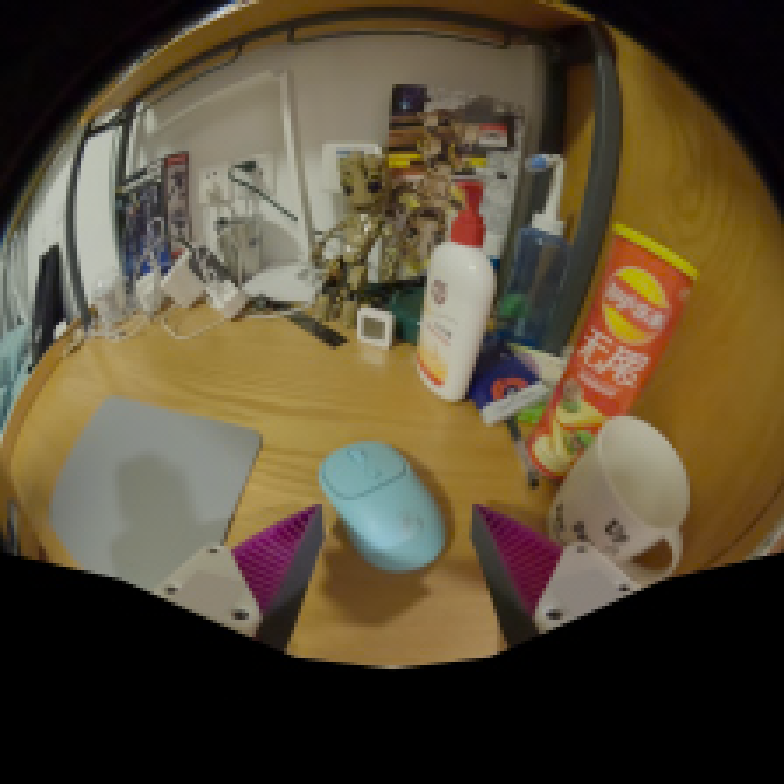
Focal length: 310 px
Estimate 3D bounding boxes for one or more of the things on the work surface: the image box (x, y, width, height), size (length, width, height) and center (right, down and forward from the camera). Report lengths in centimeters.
light blue computer mouse: [318, 441, 126, 133]; [10.2, 5.9, 3.1]; [-0.8, 7.9, 20.0] cm

